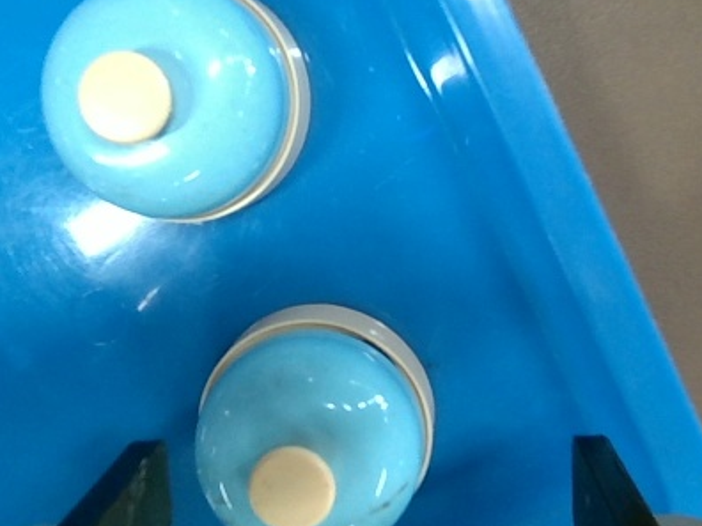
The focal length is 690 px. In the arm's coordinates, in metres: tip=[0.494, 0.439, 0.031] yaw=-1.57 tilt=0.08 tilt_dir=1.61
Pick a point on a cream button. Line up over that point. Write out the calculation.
Cream button: at (124, 101)
Spot straight below the gripper: (370, 450)
Gap right in the picture ~ -0.048 m
Gap up in the picture ~ 0.083 m
Picture right, in the arm's axes = (cos(yaw), sin(yaw)) = (cos(-1.57), sin(-1.57)) = (0.001, -1.000)
Picture up, in the arm's axes = (-sin(yaw), cos(yaw)) = (1.000, 0.001)
Move = gap right * picture right + gap up * picture up = -0.048 * (0.001, -1.000) + 0.083 * (1.000, 0.001) = (0.083, 0.048) m
Goal = tip + move = (0.494, 0.439) + (0.083, 0.048) = (0.577, 0.487) m
Distance to move = sqrt(0.083**2 + 0.048**2) = 0.096 m
Already lined up (within 0.02 m)? 0.096 >= 0.02, so no
